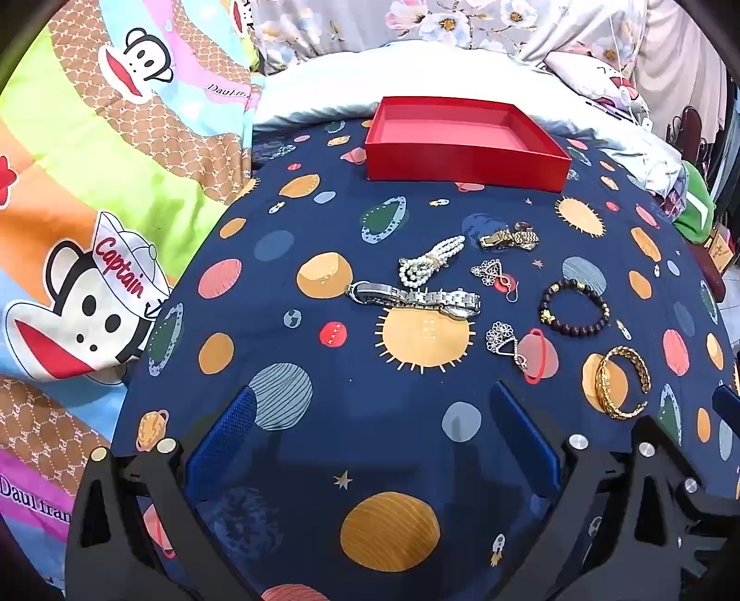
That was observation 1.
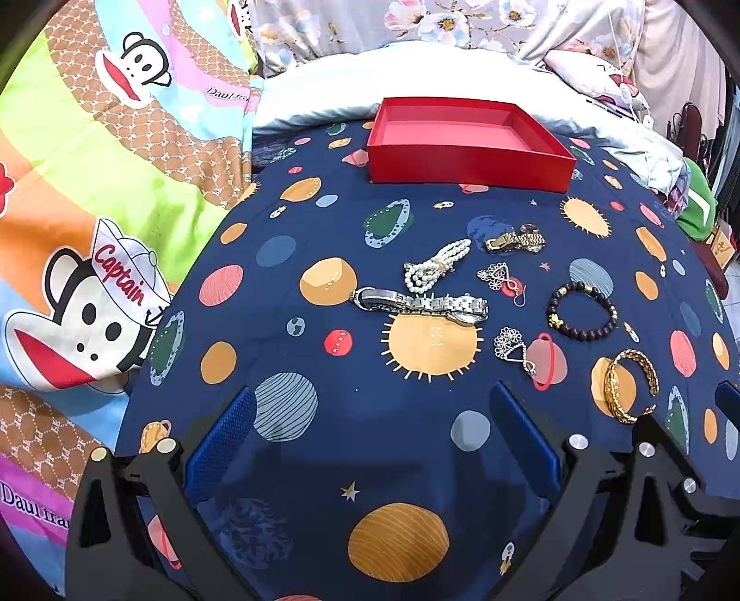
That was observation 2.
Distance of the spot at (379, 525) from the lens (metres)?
0.120

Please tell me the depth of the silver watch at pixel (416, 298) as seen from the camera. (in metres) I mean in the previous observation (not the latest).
0.205

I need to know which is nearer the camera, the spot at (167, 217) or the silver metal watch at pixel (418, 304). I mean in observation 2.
silver metal watch at pixel (418, 304)

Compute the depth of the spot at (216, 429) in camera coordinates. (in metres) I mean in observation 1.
0.081

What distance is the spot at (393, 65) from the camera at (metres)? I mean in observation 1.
0.695

